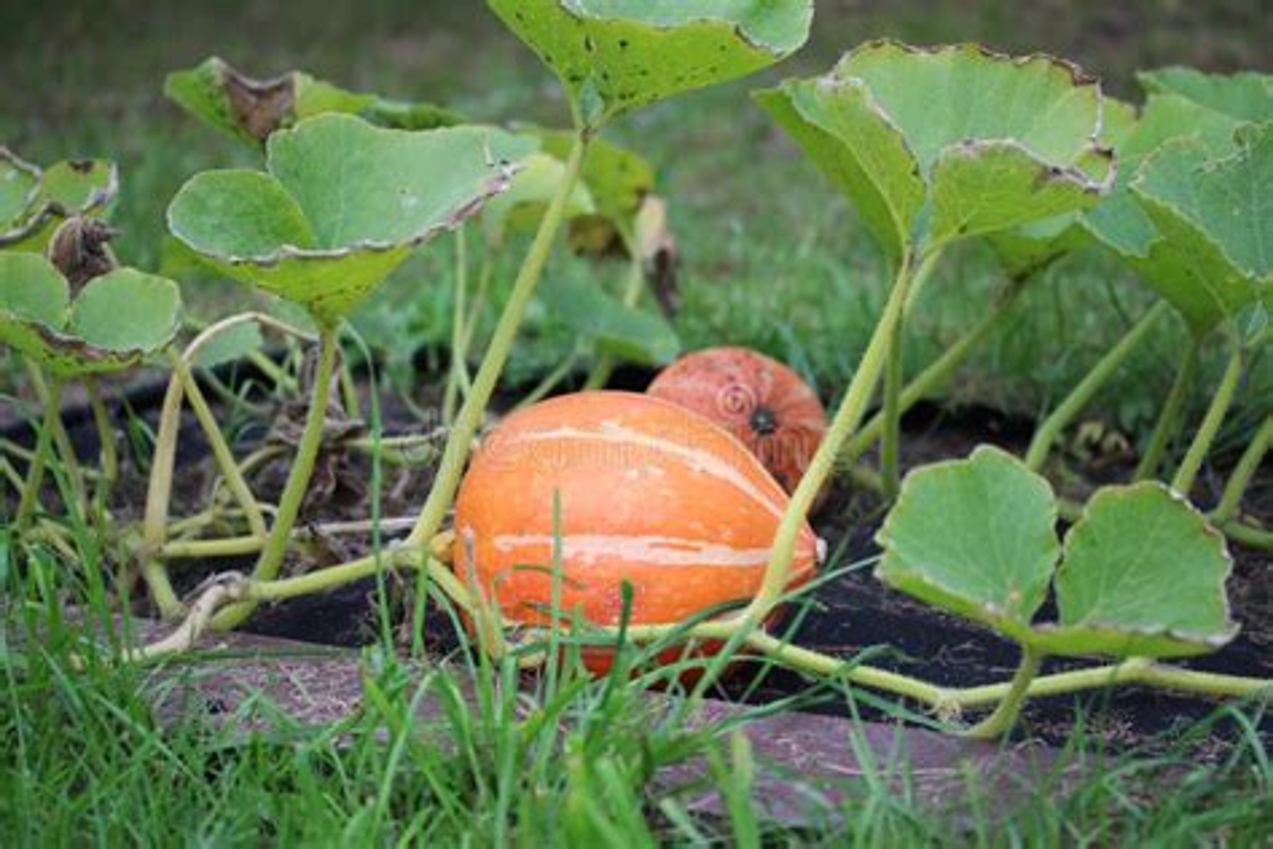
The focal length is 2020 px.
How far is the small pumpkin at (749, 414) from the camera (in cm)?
259.8
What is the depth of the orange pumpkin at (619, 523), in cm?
206.1
